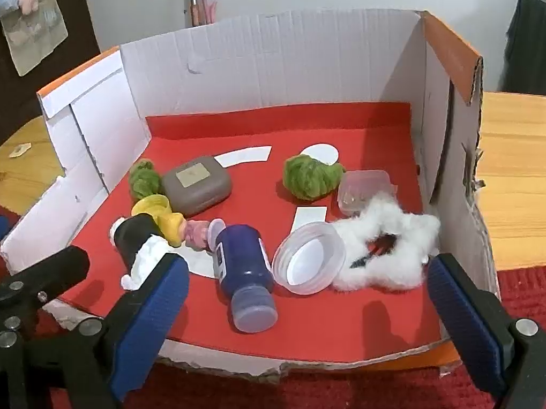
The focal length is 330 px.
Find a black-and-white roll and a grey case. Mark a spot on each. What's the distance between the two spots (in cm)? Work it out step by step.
Black-and-white roll: at (137, 236), depth ≈ 17.4 cm
Grey case: at (199, 186), depth ≈ 22.3 cm
Difference in the image plane ≈ 3.7 cm
Depth difference = 22.3 - 17.4 = 4.9 cm
Straight-line distance = √(difference in the image plane² + depth difference²) = √(3.7² + 4.9²) = 6.1 cm
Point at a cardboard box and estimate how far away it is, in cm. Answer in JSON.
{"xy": [271, 57], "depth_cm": 26.1}
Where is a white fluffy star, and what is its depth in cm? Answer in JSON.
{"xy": [389, 244], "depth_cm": 16.9}
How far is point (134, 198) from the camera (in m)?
0.24
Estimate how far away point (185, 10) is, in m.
1.17
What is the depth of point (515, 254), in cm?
17.1
